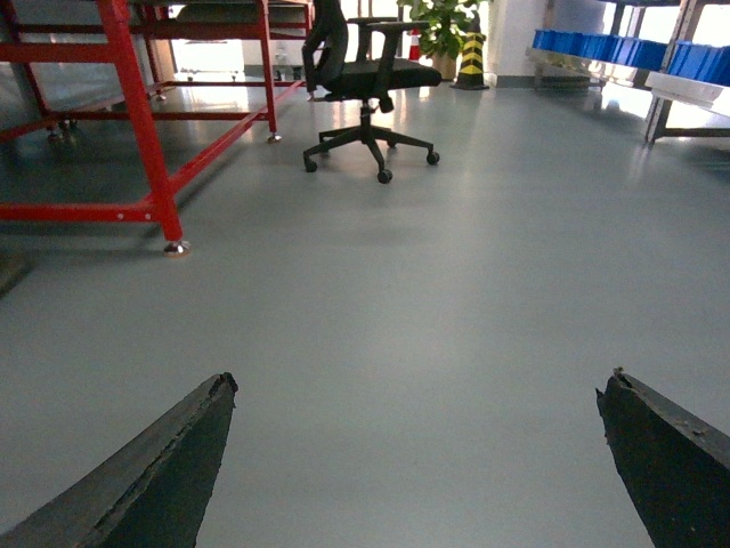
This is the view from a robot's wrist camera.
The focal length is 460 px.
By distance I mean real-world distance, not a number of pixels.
* **the spot at pixel (172, 493) ↔ the spot at pixel (459, 462) distance:** 75.7 centimeters.
* **the spot at pixel (181, 513) ↔ the spot at pixel (118, 485) distance:** 1.7 centimeters.
* **the spot at pixel (682, 82) ↔ the spot at pixel (99, 483) distance:** 270.0 centimeters.
